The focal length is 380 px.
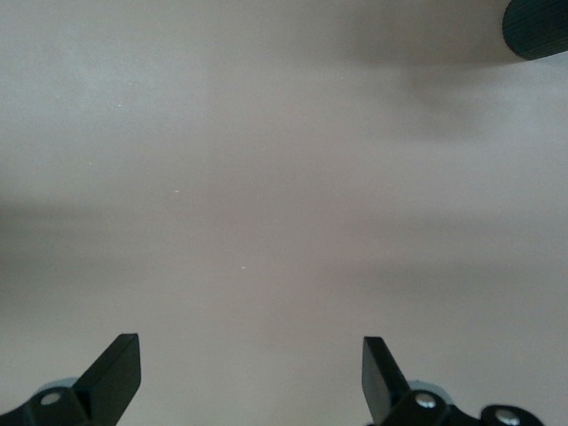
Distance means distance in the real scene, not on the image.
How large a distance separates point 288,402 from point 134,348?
0.570 m

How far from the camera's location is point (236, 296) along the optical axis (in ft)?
1.968

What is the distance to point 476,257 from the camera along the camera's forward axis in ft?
1.934

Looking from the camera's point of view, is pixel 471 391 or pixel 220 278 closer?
pixel 220 278

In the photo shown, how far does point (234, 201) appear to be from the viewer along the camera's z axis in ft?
1.859

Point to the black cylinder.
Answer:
[549, 16]

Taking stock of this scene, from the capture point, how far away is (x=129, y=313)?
0.605 metres

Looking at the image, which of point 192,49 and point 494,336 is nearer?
point 192,49

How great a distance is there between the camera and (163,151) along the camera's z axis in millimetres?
550

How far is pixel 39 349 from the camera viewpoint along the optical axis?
2.028ft

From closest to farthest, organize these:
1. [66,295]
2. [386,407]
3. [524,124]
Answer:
[386,407] → [524,124] → [66,295]

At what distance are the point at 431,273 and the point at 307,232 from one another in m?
0.205

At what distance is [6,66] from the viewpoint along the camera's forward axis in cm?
52.2

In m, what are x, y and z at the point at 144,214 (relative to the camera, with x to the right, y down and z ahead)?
(-0.210, 0.002, 0.570)

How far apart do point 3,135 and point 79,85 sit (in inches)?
5.46

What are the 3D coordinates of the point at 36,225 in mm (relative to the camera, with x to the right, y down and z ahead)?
(-378, 19, 572)

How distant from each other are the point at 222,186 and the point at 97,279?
24.9 cm

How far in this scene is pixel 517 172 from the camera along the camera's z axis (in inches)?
22.10
